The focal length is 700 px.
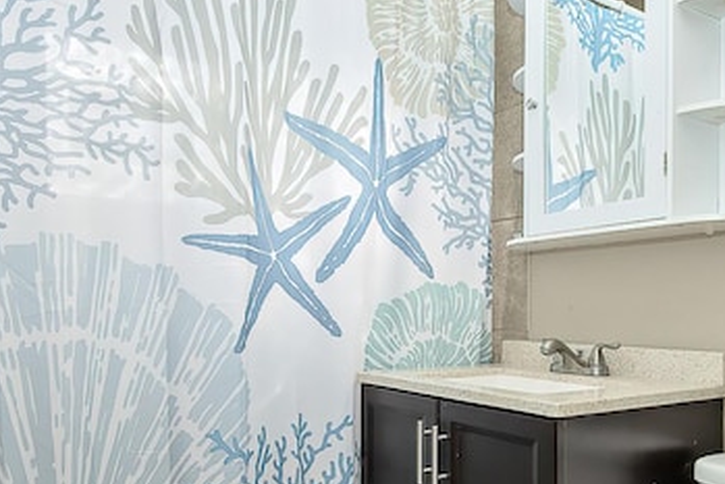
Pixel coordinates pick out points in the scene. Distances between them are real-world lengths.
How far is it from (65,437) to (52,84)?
2.32 ft

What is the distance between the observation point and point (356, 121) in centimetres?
181

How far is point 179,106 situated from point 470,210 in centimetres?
85

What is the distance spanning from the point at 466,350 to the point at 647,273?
56cm

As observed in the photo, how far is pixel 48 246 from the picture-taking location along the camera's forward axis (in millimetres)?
1420

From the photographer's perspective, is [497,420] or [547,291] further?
[547,291]

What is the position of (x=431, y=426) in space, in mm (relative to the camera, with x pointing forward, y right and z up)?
(1491, 151, -406)

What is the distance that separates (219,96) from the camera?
162 cm

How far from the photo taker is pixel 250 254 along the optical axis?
5.34 ft

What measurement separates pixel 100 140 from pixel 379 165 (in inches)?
26.7

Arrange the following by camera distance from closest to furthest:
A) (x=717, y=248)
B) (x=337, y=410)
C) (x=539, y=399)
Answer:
(x=539, y=399)
(x=717, y=248)
(x=337, y=410)

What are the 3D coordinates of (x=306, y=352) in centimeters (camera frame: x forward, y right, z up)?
(169, -14, -27)

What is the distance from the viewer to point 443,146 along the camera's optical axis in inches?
76.9

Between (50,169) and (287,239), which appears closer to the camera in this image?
(50,169)

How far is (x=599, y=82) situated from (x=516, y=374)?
75 centimetres

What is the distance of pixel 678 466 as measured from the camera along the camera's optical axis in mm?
1340

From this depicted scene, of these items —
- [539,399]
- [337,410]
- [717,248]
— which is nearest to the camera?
[539,399]

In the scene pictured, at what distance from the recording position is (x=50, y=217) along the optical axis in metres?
1.43

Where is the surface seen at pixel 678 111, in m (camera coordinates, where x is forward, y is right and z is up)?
(1.42, 0.64, 0.26)

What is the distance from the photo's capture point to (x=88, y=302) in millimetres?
1440

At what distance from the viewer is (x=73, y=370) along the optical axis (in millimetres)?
1419

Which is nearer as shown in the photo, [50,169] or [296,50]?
[50,169]

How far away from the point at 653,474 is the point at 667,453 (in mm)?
57
